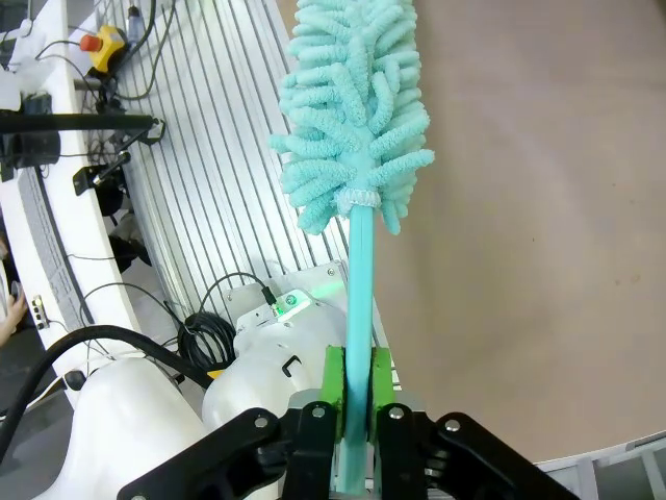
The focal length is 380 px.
Q: Can you tell how far the duster at column 354, row 104 is from the camera?
A: 13.1 centimeters, roughly.
Q: please estimate depth for the spot at pixel column 527, row 74
A: 27.9 centimeters, roughly.
Q: How far off is the spot at pixel column 498, row 480 from whoever took this picture?
A: 7.5 centimeters from the camera.
